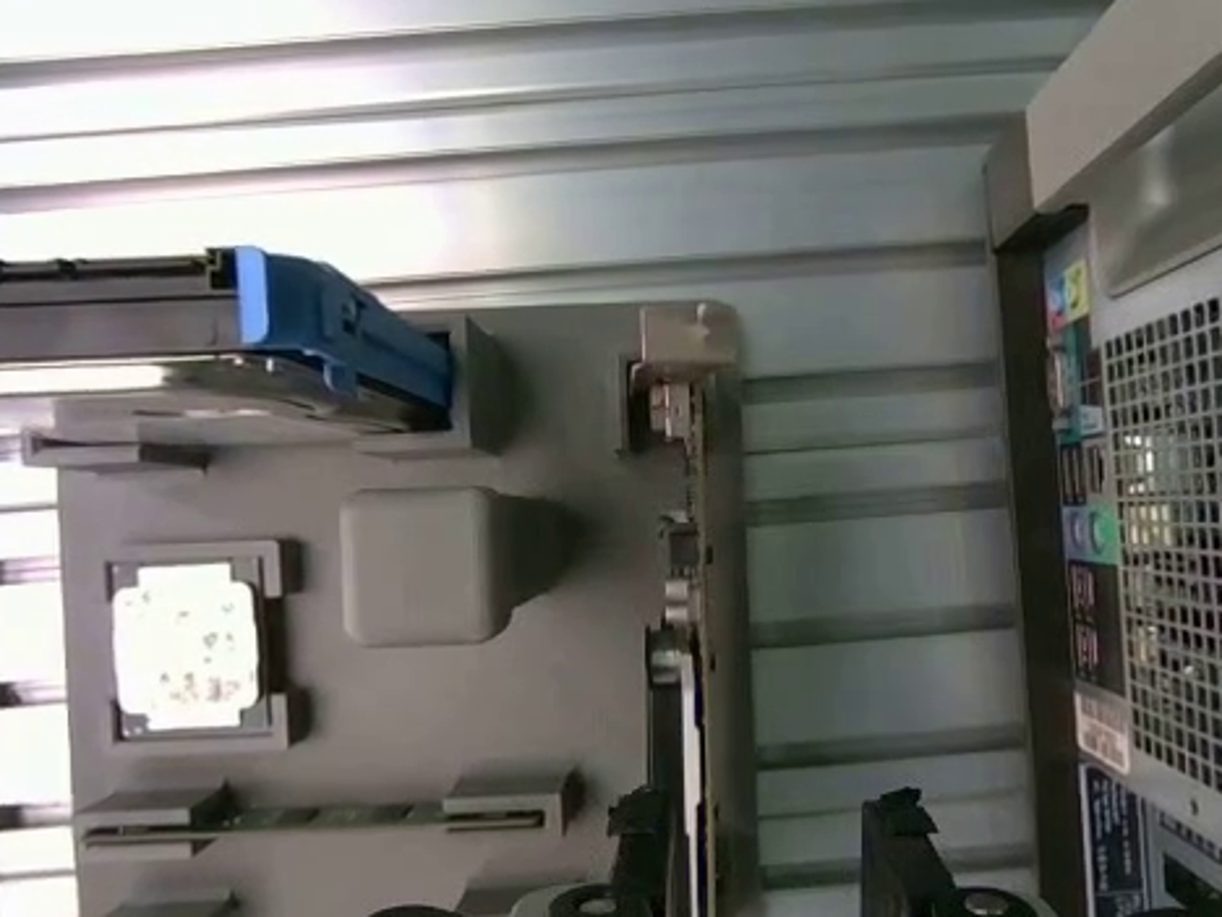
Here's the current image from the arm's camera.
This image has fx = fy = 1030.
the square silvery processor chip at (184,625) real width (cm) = 4.4
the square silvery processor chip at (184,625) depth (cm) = 31.0
